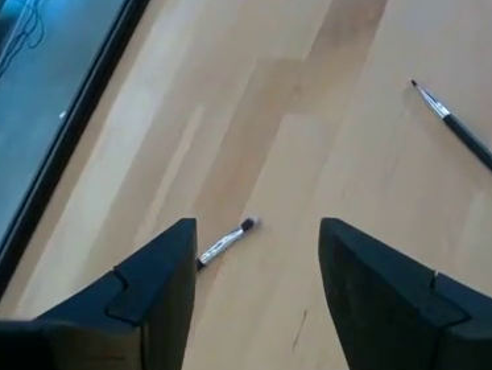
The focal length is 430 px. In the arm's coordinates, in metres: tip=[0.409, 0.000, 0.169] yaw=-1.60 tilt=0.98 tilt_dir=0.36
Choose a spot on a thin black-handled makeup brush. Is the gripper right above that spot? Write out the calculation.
Thin black-handled makeup brush: at (467, 138)
Going straight down, the gripper lands at: (383, 336)
Offset right in the image: about 0.071 m
Offset up in the image: about 0.103 m
Image right, in the arm's axes = (cos(yaw), sin(yaw)) = (cos(-1.60), sin(-1.60)) = (-0.029, -1.000)
Image up, in the arm's axes = (-sin(yaw), cos(yaw)) = (1.000, -0.029)
Move = offset right * image right + offset up * image up = 0.071 * (-0.029, -1.000) + 0.103 * (1.000, -0.029) = (0.101, -0.074) m
New position = tip + move = (0.409, 0.000) + (0.101, -0.074) = (0.510, -0.074) m
Length of the move = sqrt(0.101^2 + (-0.074)^2) = 0.125 m
Lined up (within 0.02 m)? 0.125 >= 0.02, so no
